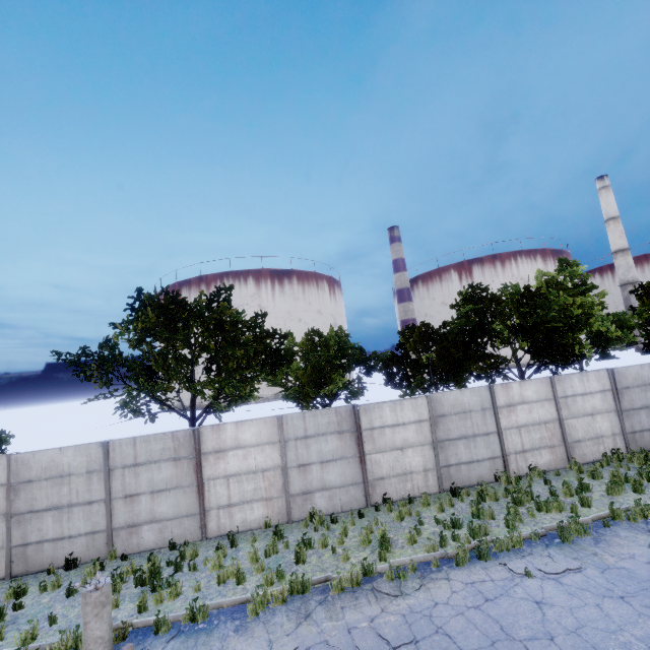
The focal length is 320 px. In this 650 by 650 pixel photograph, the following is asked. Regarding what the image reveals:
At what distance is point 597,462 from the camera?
1300cm

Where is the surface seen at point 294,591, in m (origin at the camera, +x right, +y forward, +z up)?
(-0.74, 7.75, -6.35)

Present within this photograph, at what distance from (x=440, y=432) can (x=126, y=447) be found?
11.4m

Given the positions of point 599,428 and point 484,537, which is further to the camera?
point 599,428

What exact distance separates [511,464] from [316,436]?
8.00 m

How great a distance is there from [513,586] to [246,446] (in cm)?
843

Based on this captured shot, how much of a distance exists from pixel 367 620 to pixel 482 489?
707 centimetres

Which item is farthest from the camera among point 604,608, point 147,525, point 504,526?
point 147,525

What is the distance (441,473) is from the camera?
12.5m

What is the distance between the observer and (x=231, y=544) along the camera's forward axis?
10211mm

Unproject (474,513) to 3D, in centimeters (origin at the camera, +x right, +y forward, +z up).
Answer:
(476, 1033, -599)

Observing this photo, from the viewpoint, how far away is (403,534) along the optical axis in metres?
9.26

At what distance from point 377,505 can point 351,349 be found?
10500 millimetres

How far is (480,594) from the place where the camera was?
6.99 metres

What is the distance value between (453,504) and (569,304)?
451 inches

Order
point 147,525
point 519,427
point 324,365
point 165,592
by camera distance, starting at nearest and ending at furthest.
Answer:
point 165,592 < point 147,525 < point 519,427 < point 324,365

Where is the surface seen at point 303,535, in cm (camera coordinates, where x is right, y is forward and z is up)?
(-65, 966, -627)

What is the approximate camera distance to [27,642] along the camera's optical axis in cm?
700

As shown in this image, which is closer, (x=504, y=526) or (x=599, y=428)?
(x=504, y=526)

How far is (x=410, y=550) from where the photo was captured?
8922mm

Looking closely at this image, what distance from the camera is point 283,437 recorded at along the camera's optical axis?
11.9 m

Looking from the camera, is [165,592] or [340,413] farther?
[340,413]

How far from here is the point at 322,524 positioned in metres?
11.1
